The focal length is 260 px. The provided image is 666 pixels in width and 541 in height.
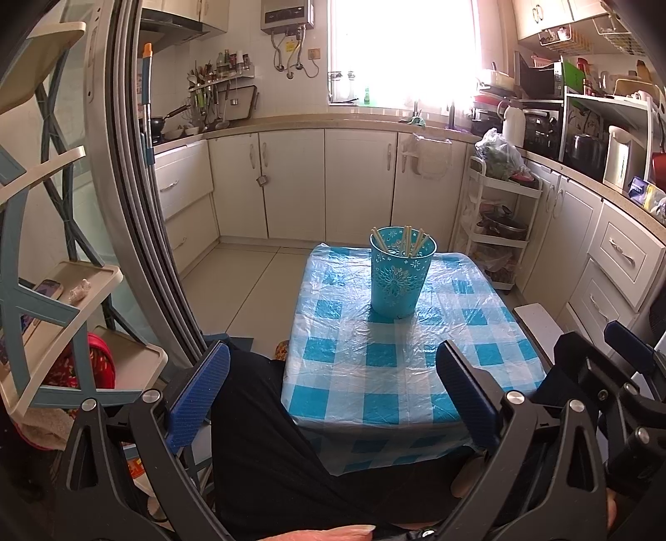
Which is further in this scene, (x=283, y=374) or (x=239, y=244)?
(x=239, y=244)

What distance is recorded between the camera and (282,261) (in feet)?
4.89

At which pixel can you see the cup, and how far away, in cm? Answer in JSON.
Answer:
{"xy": [401, 278], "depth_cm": 45.0}

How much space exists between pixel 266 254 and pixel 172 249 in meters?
0.58

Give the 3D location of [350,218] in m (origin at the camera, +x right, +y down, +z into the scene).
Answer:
(0.110, -0.291, 1.414)

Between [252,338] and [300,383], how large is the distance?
2.284ft

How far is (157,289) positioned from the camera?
386 mm

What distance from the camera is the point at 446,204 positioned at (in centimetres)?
125.1

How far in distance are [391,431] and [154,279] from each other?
464mm

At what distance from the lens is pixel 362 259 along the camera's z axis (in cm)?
70.6

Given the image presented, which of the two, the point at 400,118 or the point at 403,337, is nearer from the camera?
the point at 403,337

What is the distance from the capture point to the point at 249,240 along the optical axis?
1.61 m

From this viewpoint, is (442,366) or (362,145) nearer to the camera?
(442,366)

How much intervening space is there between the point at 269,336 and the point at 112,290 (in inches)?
33.13

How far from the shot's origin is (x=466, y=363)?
8.5 cm

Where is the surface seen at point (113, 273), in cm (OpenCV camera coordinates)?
(-27.2, 0.4, 23.3)

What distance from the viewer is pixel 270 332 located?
3.429 feet

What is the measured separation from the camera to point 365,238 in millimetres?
1471
